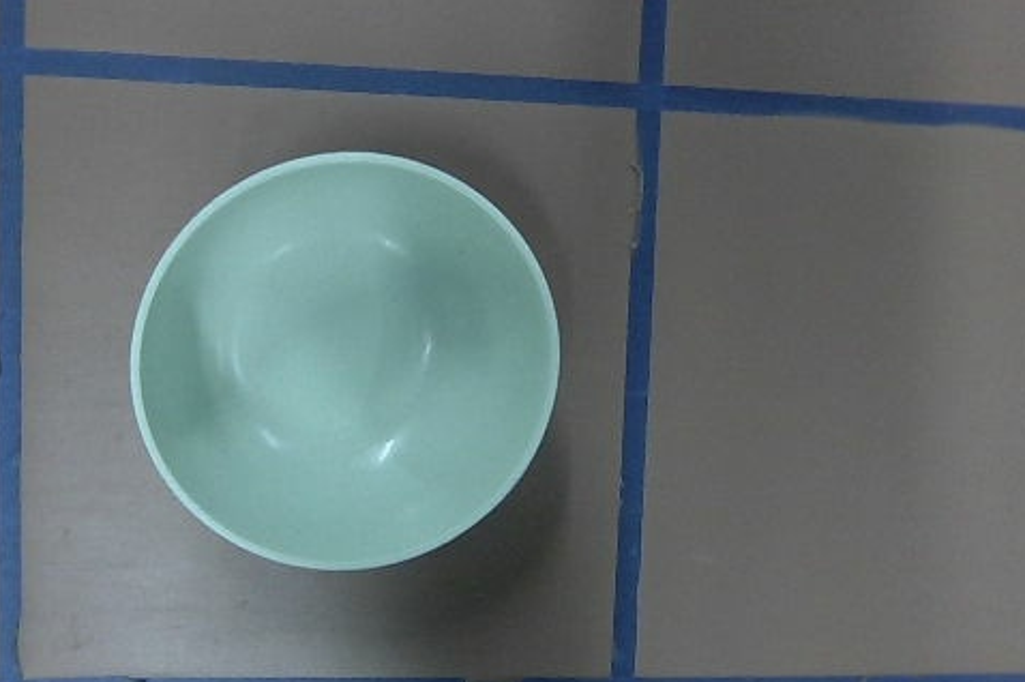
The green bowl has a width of 5.8 in.
